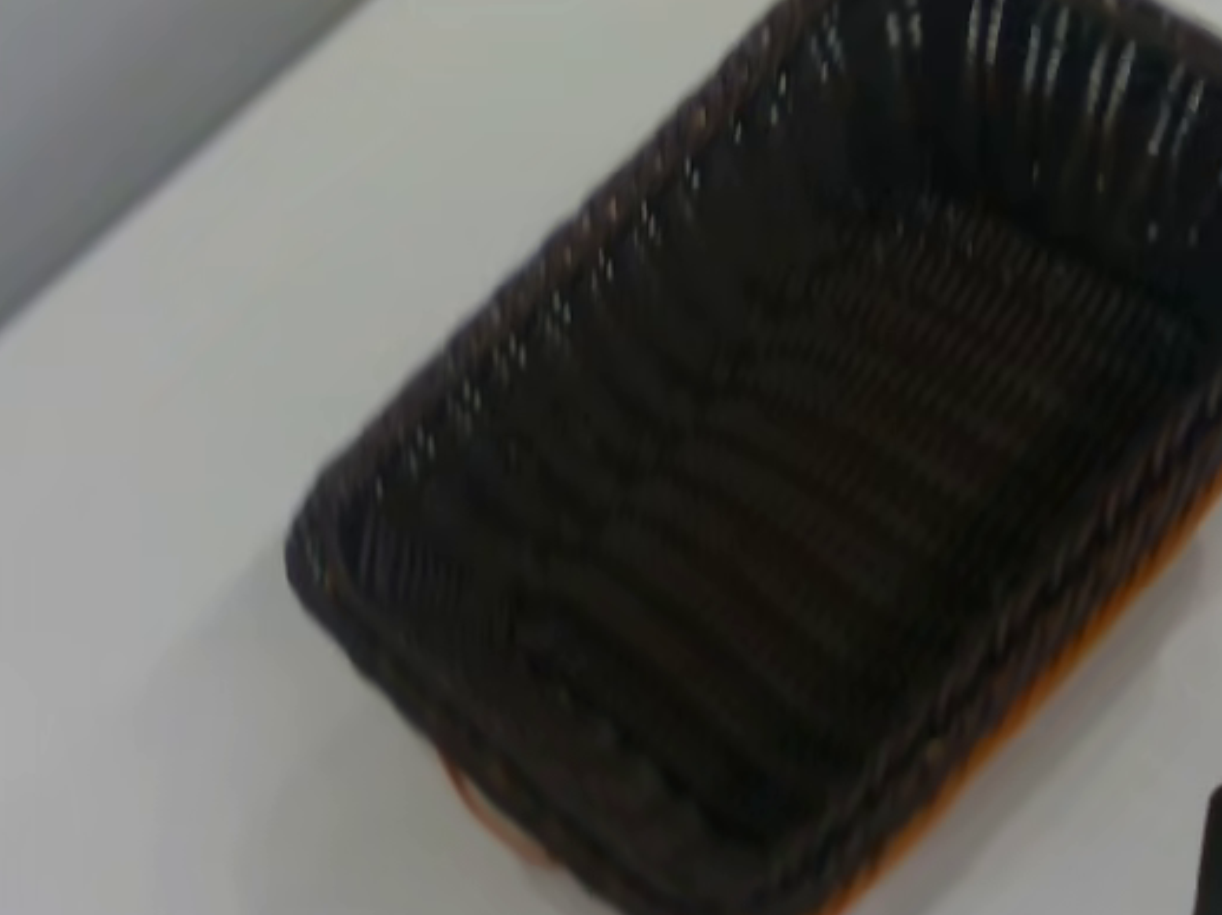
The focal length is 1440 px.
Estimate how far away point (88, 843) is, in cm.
52.6
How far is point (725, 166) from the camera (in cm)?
50.7
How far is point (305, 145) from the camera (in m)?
0.622
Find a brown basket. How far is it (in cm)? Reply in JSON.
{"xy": [782, 479], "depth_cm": 51.8}
